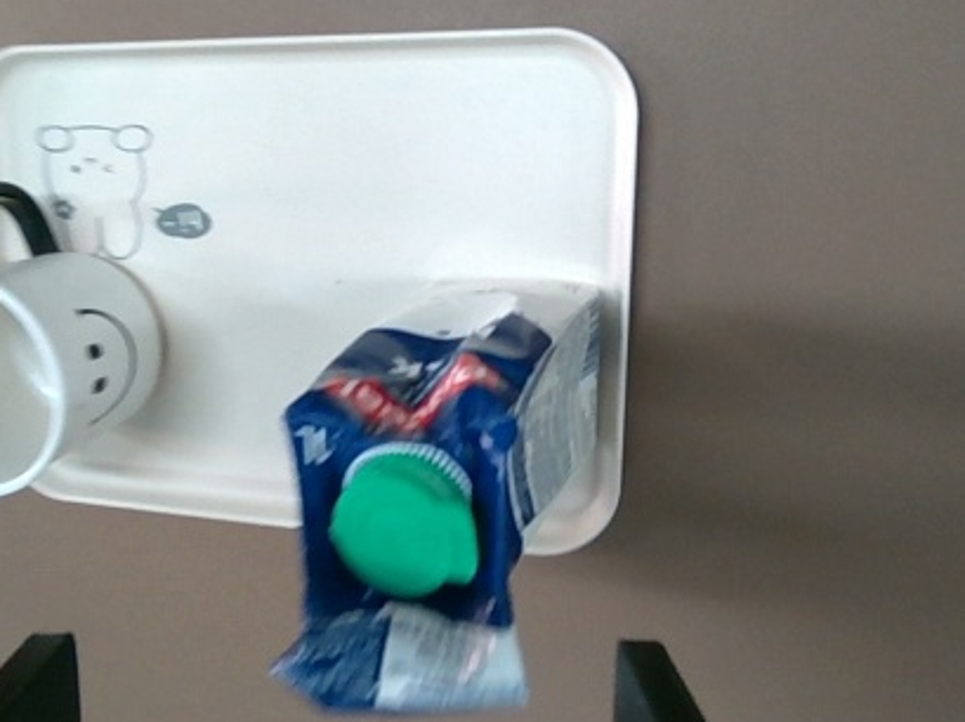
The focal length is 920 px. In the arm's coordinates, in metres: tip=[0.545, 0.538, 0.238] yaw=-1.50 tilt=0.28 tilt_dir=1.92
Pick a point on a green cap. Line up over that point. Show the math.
Green cap: pixel (402, 529)
Spot straight below the gripper: (420, 559)
Offset right in the image ≈ -0.004 m
Offset up in the image ≈ 0.006 m
Image right, in the arm's axes = (cos(yaw), sin(yaw)) = (cos(-1.50), sin(-1.50)) = (0.071, -0.997)
Image up, in the arm's axes = (-sin(yaw), cos(yaw)) = (0.997, 0.071)
Move = offset right * image right + offset up * image up = -0.004 * (0.071, -0.997) + 0.006 * (0.997, 0.071) = (0.006, 0.004) m
Target = tip + move = (0.545, 0.538) + (0.006, 0.004) = (0.551, 0.542) m
Distance to move = sqrt(0.006^2 + 0.004^2) = 0.007 m
Lined up to begin with (within 0.02 m)? 0.007 < 0.02, so yes
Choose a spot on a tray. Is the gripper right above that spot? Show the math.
Tray: pixel (286, 185)
Spot straight below the gripper: (420, 559)
Offset right in the image ≈ -0.111 m
Offset up in the image ≈ 0.076 m
Image right, in the arm's axes = (cos(yaw), sin(yaw)) = (cos(-1.50), sin(-1.50)) = (0.071, -0.997)
Image up, in the arm's axes = (-sin(yaw), cos(yaw)) = (0.997, 0.071)
Move = offset right * image right + offset up * image up = -0.111 * (0.071, -0.997) + 0.076 * (0.997, 0.071) = (0.068, 0.116) m
Target = tip + move = (0.545, 0.538) + (0.068, 0.116) = (0.613, 0.654) m
Distance to move = sqrt(0.068^2 + 0.116^2) = 0.134 m
Lined up (within 0.02 m)? 0.134 >= 0.02, so no
